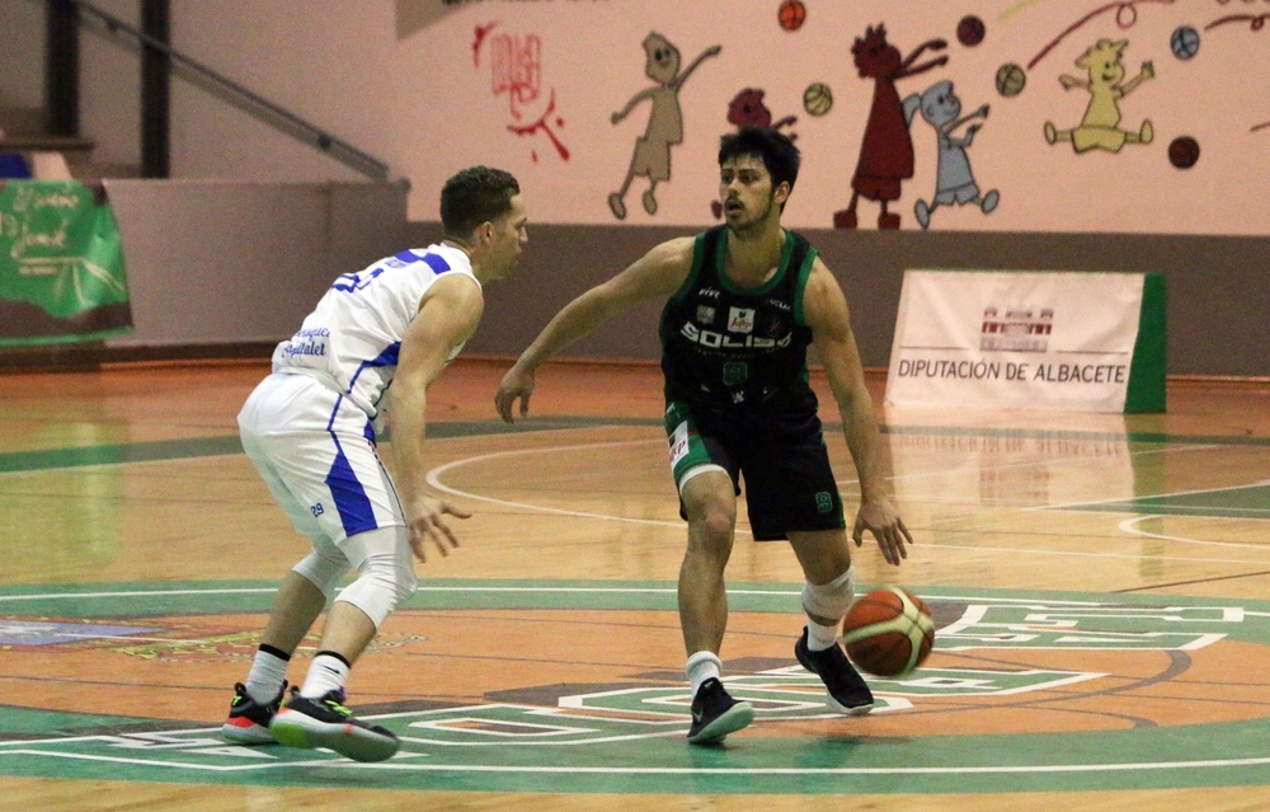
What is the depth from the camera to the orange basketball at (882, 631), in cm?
1239.3
